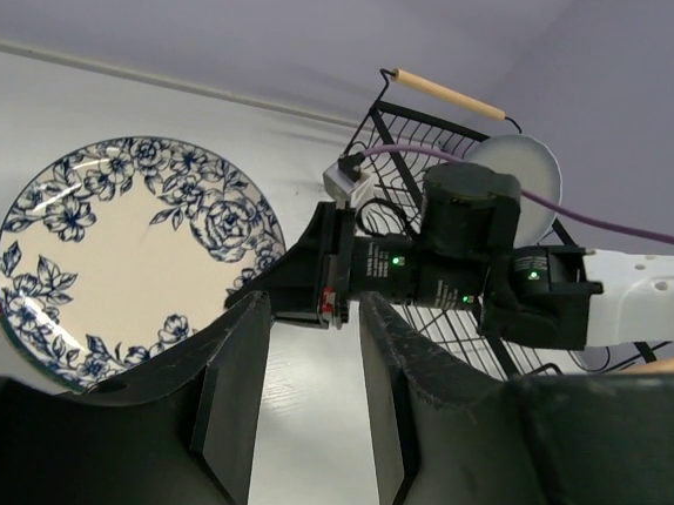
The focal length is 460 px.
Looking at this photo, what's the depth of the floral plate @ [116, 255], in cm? ~37 centimeters
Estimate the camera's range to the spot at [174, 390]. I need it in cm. ~7 centimeters
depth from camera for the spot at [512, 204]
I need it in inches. ~13 inches
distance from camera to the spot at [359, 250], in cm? ~38 centimeters
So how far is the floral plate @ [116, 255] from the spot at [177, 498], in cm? ~34 centimeters
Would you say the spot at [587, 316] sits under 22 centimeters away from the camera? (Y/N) N
